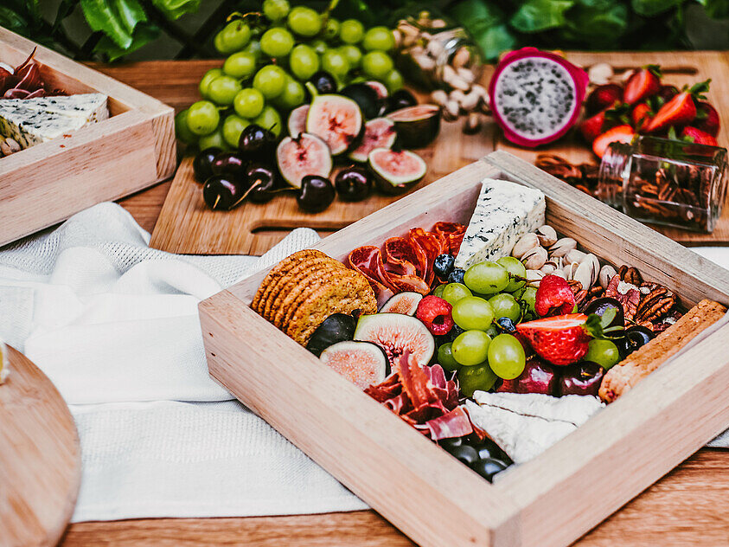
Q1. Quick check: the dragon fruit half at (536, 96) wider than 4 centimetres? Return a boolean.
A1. true

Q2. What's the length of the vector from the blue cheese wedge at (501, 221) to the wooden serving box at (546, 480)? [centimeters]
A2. 23.8 centimetres

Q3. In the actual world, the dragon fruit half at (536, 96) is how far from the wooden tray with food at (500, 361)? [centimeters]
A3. 38.8 centimetres

